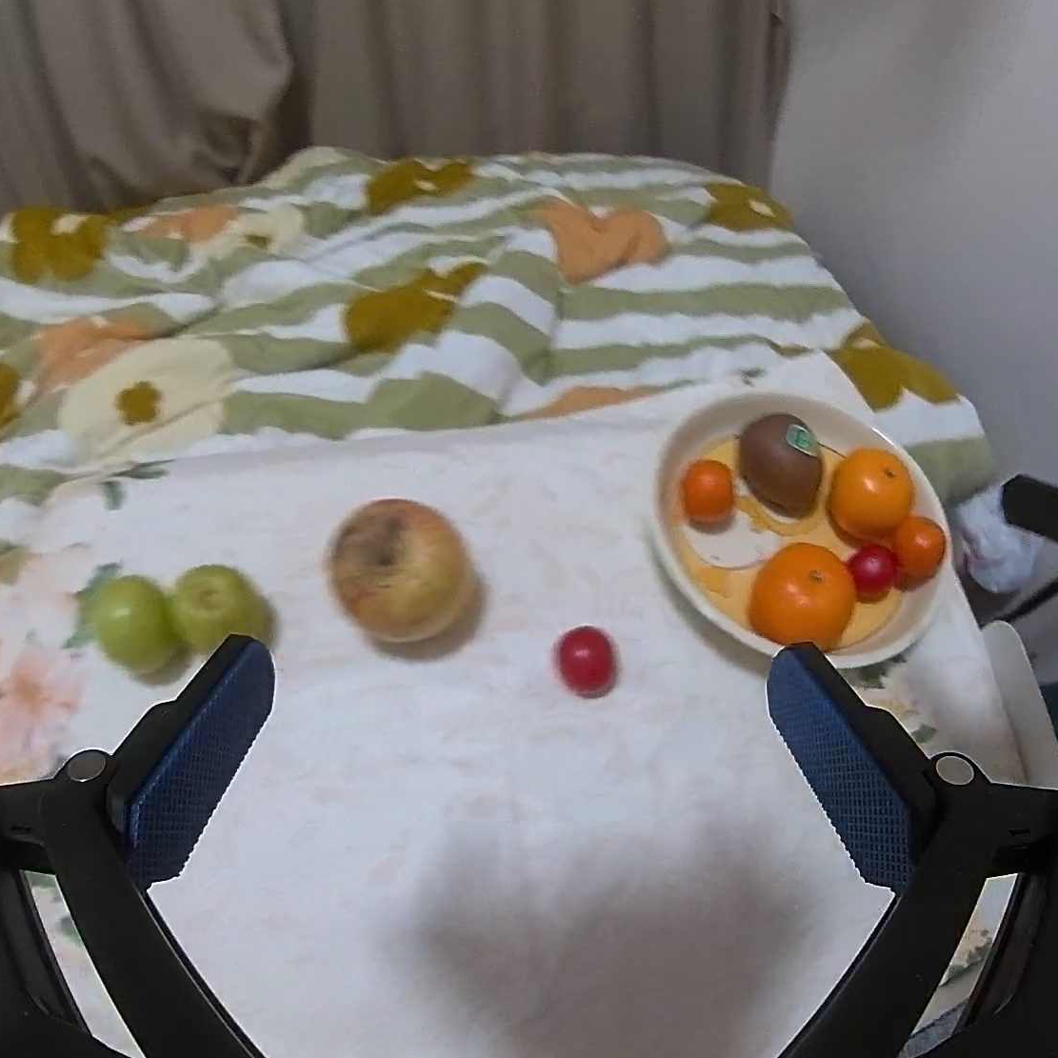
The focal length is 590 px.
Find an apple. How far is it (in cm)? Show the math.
Pixel: (402, 570)
Endpoints: (366, 505), (433, 638)
Span in pixels = √((433 - 366)² + (638 - 505)²) = 149 px
Physical span ≈ 7.3 cm
Depth = focal length × physical span / span in pixels = 590 × 7.3 / 149 = 28.9 cm
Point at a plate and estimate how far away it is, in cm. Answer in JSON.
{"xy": [671, 502], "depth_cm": 34.3}
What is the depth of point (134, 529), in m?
0.344
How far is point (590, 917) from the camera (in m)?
0.209
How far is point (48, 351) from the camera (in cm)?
69.9
